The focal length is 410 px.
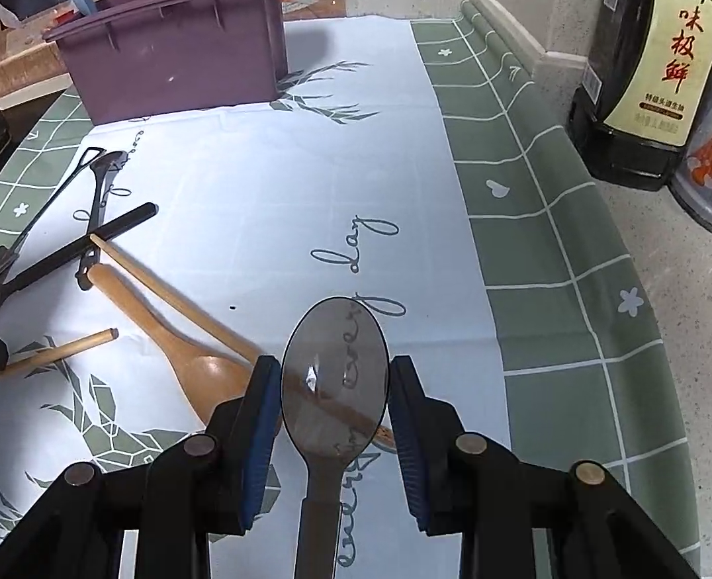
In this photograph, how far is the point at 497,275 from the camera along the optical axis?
195 mm

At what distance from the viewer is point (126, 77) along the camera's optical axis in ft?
0.84

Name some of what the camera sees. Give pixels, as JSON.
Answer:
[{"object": "soy sauce bottle", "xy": [660, 32]}, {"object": "grey see-through spoon", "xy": [335, 376]}]

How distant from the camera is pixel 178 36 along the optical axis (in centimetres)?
23.4

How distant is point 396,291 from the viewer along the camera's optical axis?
0.631 ft

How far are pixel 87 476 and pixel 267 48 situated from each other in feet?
0.94

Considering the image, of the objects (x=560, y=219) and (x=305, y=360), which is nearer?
(x=305, y=360)

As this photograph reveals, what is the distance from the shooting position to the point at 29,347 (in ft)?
0.57

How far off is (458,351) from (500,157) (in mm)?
143

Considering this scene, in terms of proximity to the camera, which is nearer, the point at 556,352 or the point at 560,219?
the point at 556,352

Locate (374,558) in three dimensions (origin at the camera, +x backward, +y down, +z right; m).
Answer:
(-0.127, 0.100, 0.008)

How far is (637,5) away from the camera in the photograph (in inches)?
5.54

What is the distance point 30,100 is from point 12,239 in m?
0.28

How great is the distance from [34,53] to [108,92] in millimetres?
295

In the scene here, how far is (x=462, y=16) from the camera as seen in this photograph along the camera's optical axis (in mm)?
363

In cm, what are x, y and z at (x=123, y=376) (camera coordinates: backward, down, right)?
(-16.7, 4.3, -10.9)

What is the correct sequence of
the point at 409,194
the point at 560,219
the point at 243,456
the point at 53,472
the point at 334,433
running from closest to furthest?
the point at 243,456
the point at 334,433
the point at 53,472
the point at 560,219
the point at 409,194

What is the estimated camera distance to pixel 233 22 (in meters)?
0.23
